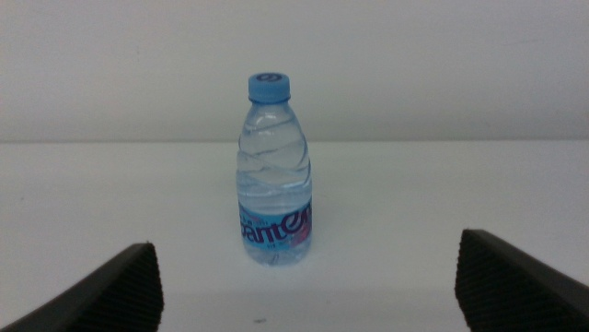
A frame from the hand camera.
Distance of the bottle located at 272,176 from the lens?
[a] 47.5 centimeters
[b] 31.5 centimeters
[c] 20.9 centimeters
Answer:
b
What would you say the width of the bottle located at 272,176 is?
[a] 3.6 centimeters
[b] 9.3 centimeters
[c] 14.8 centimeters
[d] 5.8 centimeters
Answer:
d
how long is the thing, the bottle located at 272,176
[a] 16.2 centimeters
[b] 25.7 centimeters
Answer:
a
